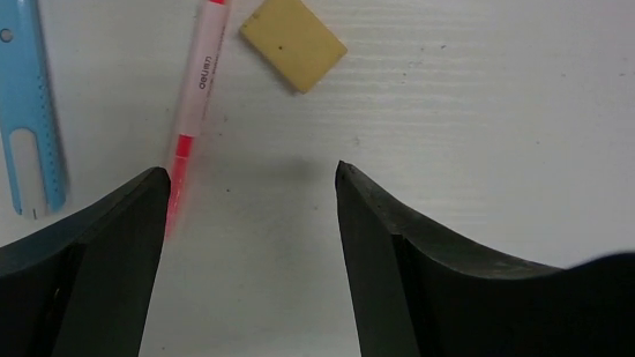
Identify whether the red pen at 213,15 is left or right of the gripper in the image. Left.
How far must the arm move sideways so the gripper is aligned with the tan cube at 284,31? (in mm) Right by 11 mm.
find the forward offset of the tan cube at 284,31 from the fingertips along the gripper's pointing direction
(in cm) Approximately 4.0 cm.
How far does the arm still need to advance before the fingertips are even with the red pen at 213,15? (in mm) Approximately 50 mm.
